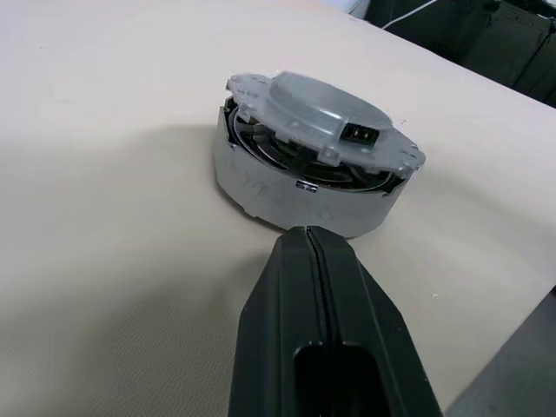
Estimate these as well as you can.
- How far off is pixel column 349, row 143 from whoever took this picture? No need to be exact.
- 12cm
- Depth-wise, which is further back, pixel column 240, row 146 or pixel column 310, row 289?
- Pixel column 240, row 146
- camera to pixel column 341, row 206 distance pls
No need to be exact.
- 12cm
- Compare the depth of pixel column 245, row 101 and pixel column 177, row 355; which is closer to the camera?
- Pixel column 177, row 355
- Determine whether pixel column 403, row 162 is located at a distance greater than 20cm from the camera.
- No
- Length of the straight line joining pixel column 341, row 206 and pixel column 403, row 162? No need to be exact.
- 3cm
